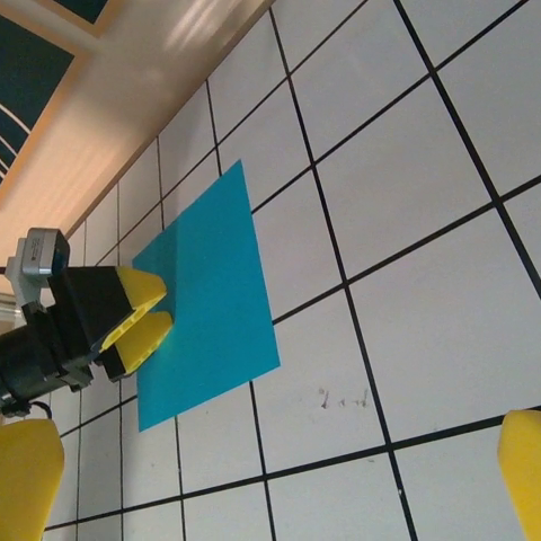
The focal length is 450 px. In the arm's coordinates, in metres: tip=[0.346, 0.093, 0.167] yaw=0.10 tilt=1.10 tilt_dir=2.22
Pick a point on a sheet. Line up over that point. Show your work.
Sheet: pixel (211, 282)
Where the gripper would land: (532, 446)
Offset right in the image ≈ -0.226 m
Offset up in the image ≈ 0.143 m
Image right, in the arm's axes = (cos(yaw), sin(yaw)) = (cos(0.10), sin(0.10)) = (0.995, 0.100)
Image up, in the arm's axes = (-sin(yaw), cos(yaw)) = (-0.100, 0.995)
Move = offset right × image right + offset up × image up = -0.226 × (0.995, 0.100) + 0.143 × (-0.100, 0.995) = (-0.239, 0.120) m
Target = tip + move = (0.346, 0.093) + (-0.239, 0.120) = (0.107, 0.213) m
Distance to move = √((-0.239)² + 0.120²) = 0.267 m
Lined up already (within 0.02 m)? 0.267 ≥ 0.02, so no
